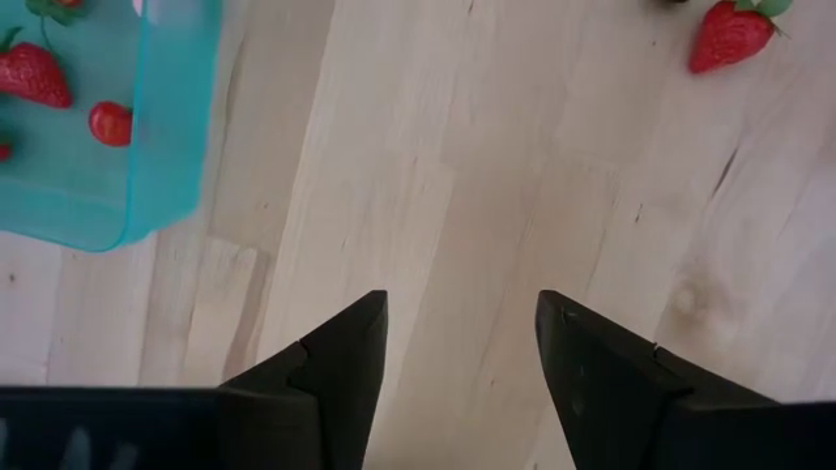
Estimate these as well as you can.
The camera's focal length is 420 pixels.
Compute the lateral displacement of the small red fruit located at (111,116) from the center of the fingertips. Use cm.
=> 19.0 to the left
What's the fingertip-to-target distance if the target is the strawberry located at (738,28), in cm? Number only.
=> 21.3
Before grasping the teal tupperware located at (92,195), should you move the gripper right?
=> No
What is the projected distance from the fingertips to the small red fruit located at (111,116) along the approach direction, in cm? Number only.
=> 15.5
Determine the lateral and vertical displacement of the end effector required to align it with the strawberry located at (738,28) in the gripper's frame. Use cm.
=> 14.5 to the right / 8.3 up
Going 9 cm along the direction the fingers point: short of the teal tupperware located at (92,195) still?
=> Yes
